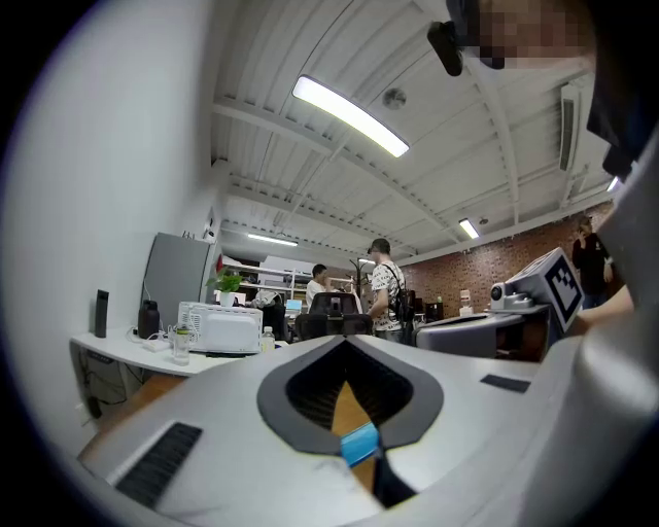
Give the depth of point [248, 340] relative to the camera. Roughly 696 mm from the viewpoint.
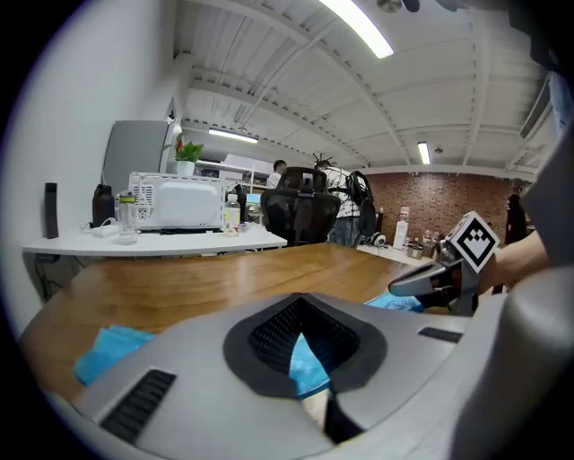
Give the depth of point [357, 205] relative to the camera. Roughly 901 mm from the viewpoint.
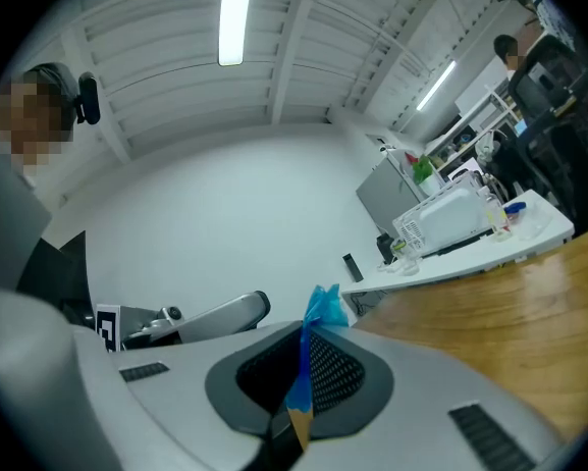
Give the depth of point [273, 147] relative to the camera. Roughly 1487 mm from the viewpoint.
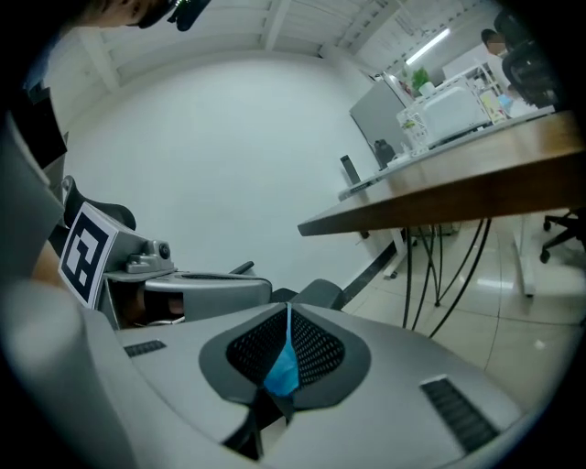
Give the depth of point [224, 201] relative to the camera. Roughly 708 mm from the viewpoint.
